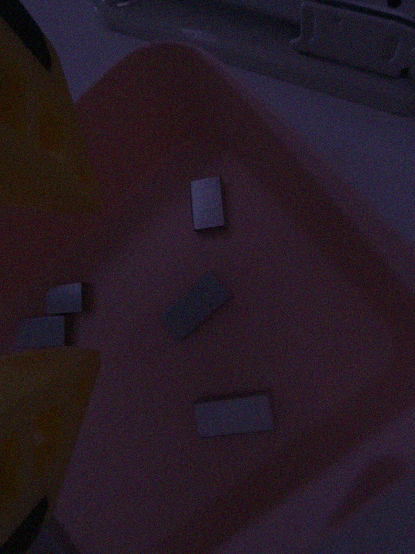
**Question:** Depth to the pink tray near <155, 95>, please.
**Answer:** 11.5 centimeters.

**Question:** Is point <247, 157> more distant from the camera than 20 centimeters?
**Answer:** No.

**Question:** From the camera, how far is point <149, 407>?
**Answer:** 13.1 centimeters.

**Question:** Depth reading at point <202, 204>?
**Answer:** 12.9 centimeters.

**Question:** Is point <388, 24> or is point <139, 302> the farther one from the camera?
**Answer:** Point <139, 302>.

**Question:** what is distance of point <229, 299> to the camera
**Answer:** 12.6 centimeters.

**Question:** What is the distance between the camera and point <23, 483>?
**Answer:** 5.8 centimeters.

